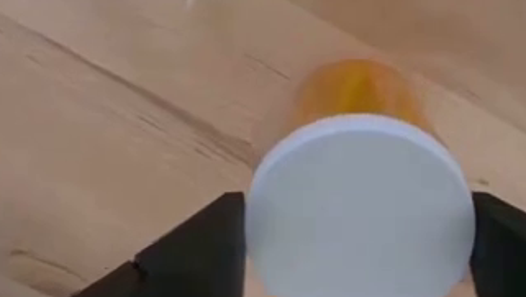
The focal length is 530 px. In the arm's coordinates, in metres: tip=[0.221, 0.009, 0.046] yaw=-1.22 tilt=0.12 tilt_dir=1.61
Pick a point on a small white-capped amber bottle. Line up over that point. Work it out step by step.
Small white-capped amber bottle: at (361, 214)
Spot straight below the gripper: (363, 212)
Gap right in the picture ~ -0.001 m
Gap up in the picture ~ 0.004 m
Picture right, in the arm's axes = (cos(yaw), sin(yaw)) = (cos(-1.22), sin(-1.22)) = (0.344, -0.939)
Picture up, in the arm's axes = (-sin(yaw), cos(yaw)) = (0.939, 0.344)
Move = gap right * picture right + gap up * picture up = -0.001 * (0.344, -0.939) + 0.004 * (0.939, 0.344) = (0.003, 0.002) m
Target = tip + move = (0.221, 0.009) + (0.003, 0.002) = (0.224, 0.011) m
Distance to move = sqrt(0.003**2 + 0.002**2) = 0.004 m
Lined up before moving (within 0.02 m)? 0.004 < 0.02, so yes
